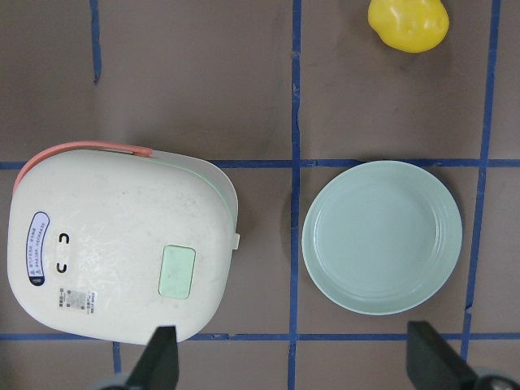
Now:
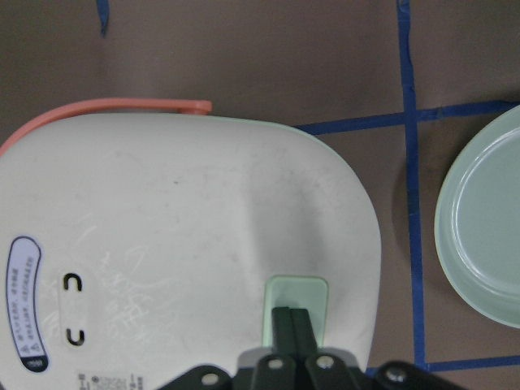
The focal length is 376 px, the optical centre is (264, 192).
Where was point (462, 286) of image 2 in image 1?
[319, 279]
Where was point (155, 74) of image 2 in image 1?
[128, 114]
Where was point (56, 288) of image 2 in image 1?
[55, 240]
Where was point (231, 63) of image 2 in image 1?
[180, 114]
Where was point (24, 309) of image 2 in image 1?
[36, 250]
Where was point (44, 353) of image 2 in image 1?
[42, 275]
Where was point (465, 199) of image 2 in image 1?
[325, 221]
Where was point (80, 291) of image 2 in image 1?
[67, 243]
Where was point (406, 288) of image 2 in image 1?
[286, 278]
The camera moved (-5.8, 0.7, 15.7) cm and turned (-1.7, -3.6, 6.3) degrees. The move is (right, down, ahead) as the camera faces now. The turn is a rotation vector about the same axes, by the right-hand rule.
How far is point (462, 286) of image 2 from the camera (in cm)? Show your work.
Match in image 1: (319, 279)
Lens distortion: small
With the camera's turn undone = (319, 279) rotated by (1.7, 3.6, -6.3) degrees = (352, 260)
Parallax in x = 352 - 462 = -110 px
Pixels from centre = 352 - 264 = 88 px
Depth = (focal length · move right - pixels from centre · move ahead) / parallax = (376 · (-5.8) - 88 · 15.7) / (-110) = (-2180.8 - 1381.6) / (-110) = -3562.4 / (-110) = 32.4 cm
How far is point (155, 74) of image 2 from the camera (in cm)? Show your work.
Match in image 1: (128, 114)
Lens distortion: small
With the camera's turn undone = (128, 114) rotated by (1.7, 3.6, -6.3) degrees = (145, 118)
Parallax in y = 118 - 74 = 44 px
Pixels from centre = 118 - 192 = -74 px
Depth = (focal length · move down - pixels from centre · move ahead) / parallax = (376 · 0.7 - (-74) · 15.7) / 44 = (263.2 - (-1161.8)) / 44 = 1425 / 44 = 32.4 cm
